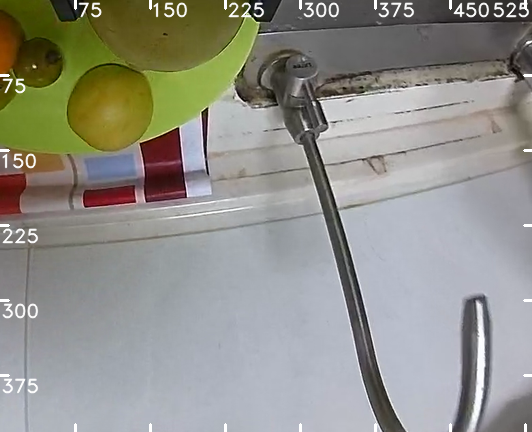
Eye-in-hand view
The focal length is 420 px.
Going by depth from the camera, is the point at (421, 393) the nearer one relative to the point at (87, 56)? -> No
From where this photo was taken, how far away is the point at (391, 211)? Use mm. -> The range from the camera to the point at (391, 211) is 363 millimeters.
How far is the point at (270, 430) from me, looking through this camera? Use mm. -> The point at (270, 430) is at a depth of 276 millimeters.
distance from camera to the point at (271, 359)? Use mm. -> The depth at the point at (271, 359) is 299 millimeters.
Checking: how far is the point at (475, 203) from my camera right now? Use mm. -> The point at (475, 203) is at a depth of 375 millimeters.
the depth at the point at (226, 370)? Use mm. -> The range from the camera to the point at (226, 370) is 292 millimeters.
